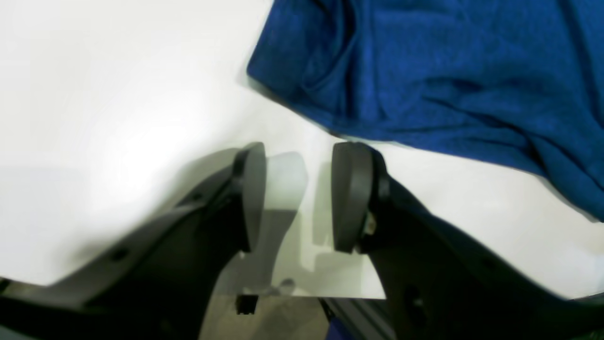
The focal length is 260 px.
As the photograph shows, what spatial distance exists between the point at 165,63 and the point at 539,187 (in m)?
0.278

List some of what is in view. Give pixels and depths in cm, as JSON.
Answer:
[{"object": "T-shirt", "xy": [448, 62], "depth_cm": 15.5}]

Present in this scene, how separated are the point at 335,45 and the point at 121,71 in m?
0.110

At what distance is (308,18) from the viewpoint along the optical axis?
138 millimetres

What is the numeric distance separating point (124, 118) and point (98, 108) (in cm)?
1.2

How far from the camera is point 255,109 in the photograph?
144mm

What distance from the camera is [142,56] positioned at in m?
0.126

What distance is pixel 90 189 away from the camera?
0.127 metres

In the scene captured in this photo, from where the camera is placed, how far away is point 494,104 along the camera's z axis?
0.552 ft

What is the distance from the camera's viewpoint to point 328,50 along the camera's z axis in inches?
5.66

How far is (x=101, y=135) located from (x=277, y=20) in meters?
0.106

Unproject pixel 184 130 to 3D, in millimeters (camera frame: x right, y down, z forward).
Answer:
(-65, -22, 135)

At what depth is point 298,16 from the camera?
0.448 feet

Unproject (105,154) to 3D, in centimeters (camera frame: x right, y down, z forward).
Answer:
(-10.0, -0.9, 12.7)

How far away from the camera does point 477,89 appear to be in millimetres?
167
